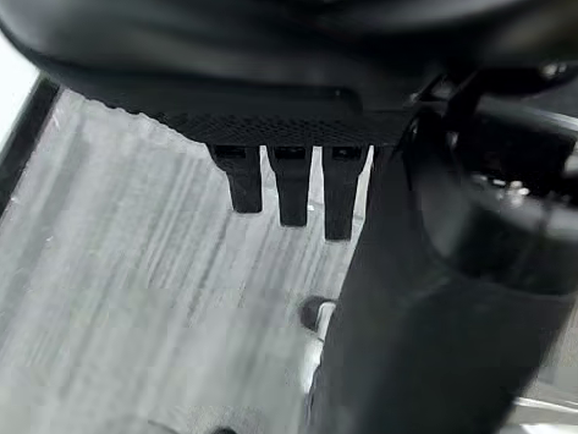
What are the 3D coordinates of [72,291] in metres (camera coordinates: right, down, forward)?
(-0.328, 0.113, 0.600)

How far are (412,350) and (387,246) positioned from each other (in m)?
0.02

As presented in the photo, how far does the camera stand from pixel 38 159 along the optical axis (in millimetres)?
623

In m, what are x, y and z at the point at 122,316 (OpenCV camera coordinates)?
(-0.251, 0.150, 0.593)

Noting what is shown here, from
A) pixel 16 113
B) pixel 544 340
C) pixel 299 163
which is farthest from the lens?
pixel 16 113

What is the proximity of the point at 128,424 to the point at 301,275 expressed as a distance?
33.0 centimetres

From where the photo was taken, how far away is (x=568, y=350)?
21.69 inches

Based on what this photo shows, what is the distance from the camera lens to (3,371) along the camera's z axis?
594 millimetres

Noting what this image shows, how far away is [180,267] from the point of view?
59.6 cm

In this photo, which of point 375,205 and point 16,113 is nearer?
point 375,205

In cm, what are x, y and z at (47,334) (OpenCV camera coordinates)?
(-36.1, 17.5, 59.6)

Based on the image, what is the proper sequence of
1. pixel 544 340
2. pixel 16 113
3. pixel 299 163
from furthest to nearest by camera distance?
pixel 16 113
pixel 299 163
pixel 544 340

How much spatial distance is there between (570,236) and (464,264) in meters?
0.01

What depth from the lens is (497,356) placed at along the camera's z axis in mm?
61

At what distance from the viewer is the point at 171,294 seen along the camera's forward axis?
0.59 meters

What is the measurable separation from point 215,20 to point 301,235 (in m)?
0.55

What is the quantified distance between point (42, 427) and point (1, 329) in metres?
0.16

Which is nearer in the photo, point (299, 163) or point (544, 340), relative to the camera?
point (544, 340)

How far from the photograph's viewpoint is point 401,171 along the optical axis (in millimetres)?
61

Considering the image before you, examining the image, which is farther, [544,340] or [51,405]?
[51,405]

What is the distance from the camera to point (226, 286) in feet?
1.93

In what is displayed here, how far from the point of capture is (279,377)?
1.873 feet

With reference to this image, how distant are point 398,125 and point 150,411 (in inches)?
24.98
